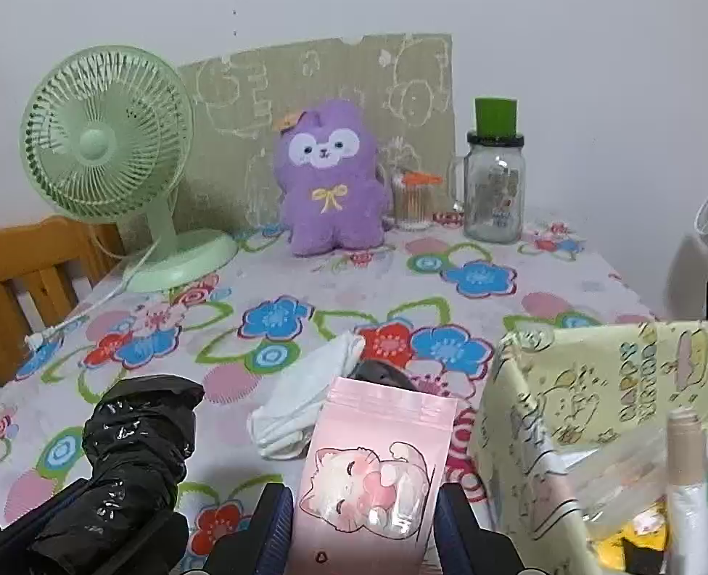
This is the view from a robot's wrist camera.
farther one between the surface at 438,290 and the surface at 527,513: The surface at 438,290.
the surface at 642,61 observed depth: 55 cm.
the surface at 315,318 depth: 43 cm.
depth at the surface at 35,115: 39 cm.
depth reading for the surface at 229,565: 7 cm.
camera depth of the surface at 54,97: 38 cm.
